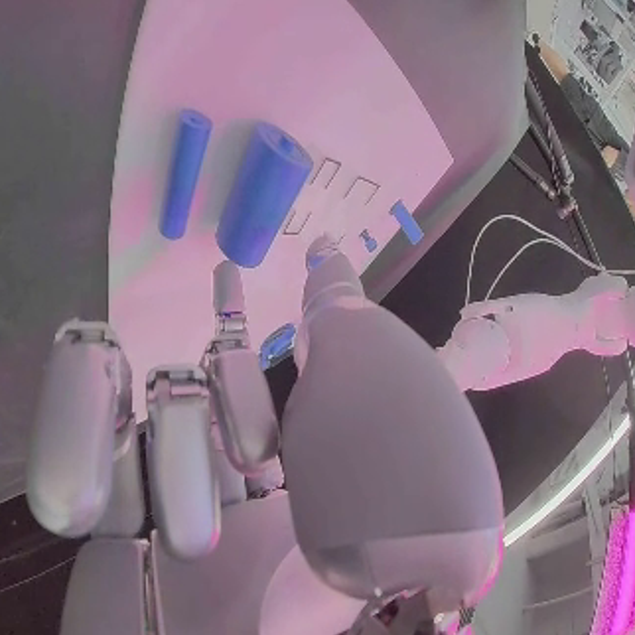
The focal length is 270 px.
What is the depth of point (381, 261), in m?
0.462
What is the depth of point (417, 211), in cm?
36.7
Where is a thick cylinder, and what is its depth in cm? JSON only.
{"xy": [265, 194], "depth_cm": 12.0}
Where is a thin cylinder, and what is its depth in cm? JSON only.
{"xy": [186, 170], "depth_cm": 9.8}
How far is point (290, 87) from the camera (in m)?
0.111
